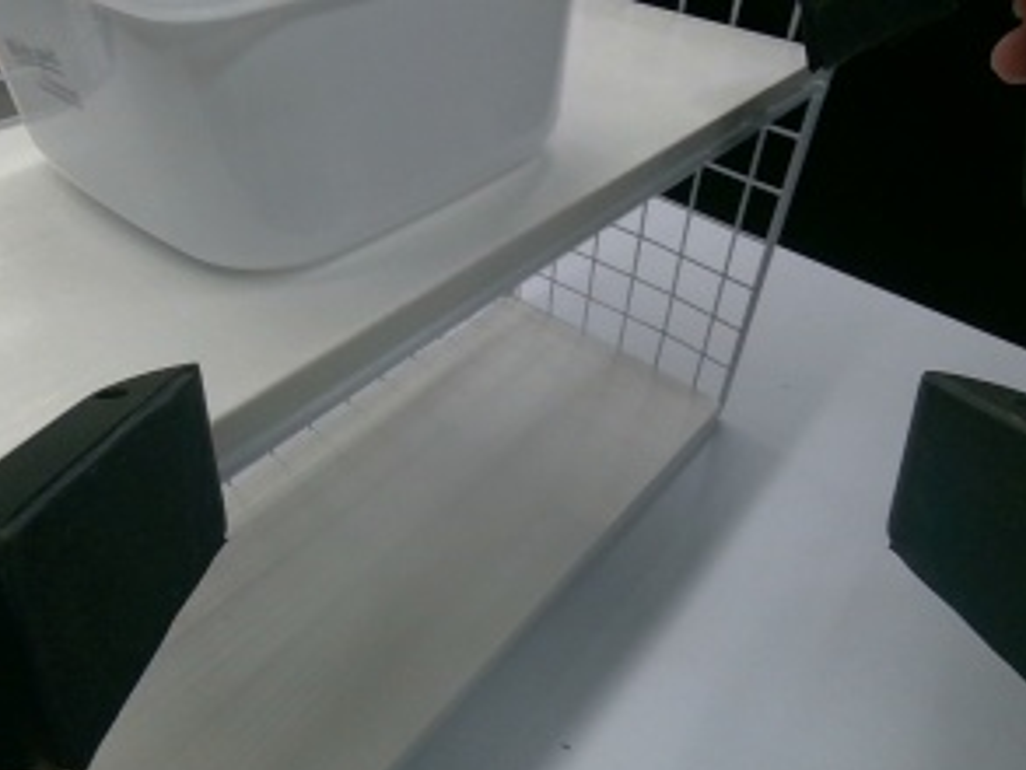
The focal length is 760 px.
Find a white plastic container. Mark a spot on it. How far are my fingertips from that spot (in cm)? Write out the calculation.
Where the fingertips would meet: at (572, 433), depth ≈ 11.2 cm
White plastic container: at (271, 127), depth ≈ 14.1 cm
Forward = object depth - fingertip depth = 14.1 - 11.2 = 2.9 cm
Right of the fingertips ≈ -5.3 cm
Down from the fingertips ≈ -5.7 cm
Distance = √(forward² + right² + down²) = √(2.9² + (-5.3)² + (-5.7)²) = 8.3 cm
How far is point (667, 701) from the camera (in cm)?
31.1
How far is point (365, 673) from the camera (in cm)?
29.7
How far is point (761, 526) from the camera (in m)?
0.379
